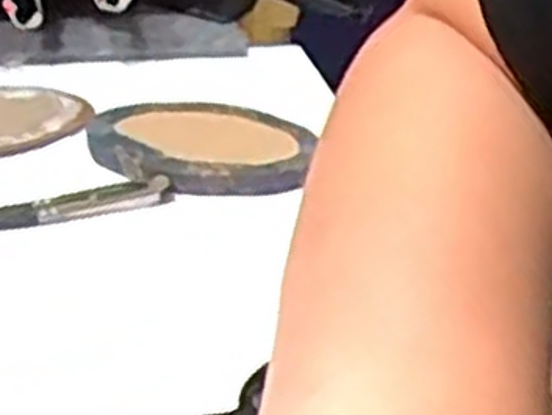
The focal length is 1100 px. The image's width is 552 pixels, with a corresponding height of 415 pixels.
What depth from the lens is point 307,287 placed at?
28.8 centimetres

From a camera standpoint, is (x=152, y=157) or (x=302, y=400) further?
(x=152, y=157)

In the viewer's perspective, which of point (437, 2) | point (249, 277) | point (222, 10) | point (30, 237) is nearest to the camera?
point (437, 2)

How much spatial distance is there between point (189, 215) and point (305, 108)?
0.872ft

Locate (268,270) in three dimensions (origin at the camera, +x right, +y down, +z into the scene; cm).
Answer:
(-0.4, 3.5, 60.4)

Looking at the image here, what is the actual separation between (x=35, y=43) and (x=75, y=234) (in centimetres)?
22.6

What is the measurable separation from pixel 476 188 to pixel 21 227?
30.1cm

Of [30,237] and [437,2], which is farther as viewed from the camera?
[30,237]

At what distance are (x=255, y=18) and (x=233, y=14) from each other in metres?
0.02

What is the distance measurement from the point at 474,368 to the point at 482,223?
0.06 meters

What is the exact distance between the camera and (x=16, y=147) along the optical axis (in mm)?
615

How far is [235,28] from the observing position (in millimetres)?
782

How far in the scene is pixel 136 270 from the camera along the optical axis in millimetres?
582

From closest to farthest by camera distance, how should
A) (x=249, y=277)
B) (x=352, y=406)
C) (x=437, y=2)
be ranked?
(x=352, y=406), (x=437, y=2), (x=249, y=277)

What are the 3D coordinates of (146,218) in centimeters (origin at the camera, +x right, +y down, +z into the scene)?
(-6.7, 0.6, 56.5)

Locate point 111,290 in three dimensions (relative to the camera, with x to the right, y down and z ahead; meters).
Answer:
(-0.087, 0.044, 0.583)

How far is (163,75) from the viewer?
0.76 m

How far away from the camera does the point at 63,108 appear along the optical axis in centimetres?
65.3

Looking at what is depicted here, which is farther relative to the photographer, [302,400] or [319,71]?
[319,71]

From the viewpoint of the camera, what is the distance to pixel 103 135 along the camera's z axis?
604 millimetres

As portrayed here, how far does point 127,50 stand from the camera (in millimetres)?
747

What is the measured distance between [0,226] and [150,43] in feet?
0.83

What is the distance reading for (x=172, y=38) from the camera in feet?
2.51
